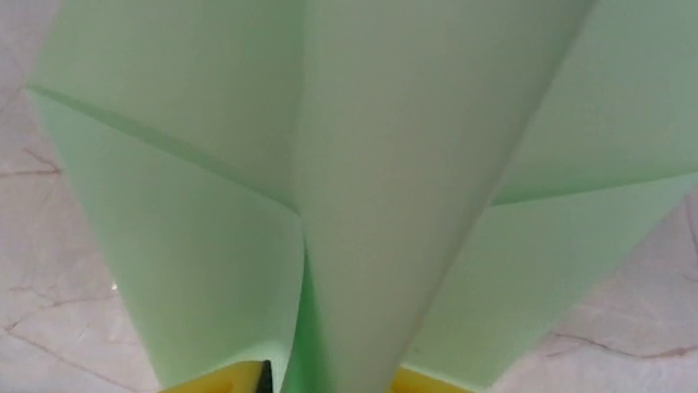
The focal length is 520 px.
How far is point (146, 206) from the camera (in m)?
0.101
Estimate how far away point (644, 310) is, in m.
0.100
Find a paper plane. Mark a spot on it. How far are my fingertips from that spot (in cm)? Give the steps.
Where the fingertips would meet: at (311, 387), depth ≈ 9.3 cm
Paper plane: at (416, 69), depth ≈ 9.0 cm
Forward = object depth − fingertip depth = 9.0 − 9.3 = -0.3 cm
Right of the fingertips ≈ 1.8 cm
Down from the fingertips ≈ -5.6 cm
Distance = √(forward² + right² + down²) = √((-0.3)² + 1.8² + (-5.6)²) = 5.9 cm
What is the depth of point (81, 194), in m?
0.101
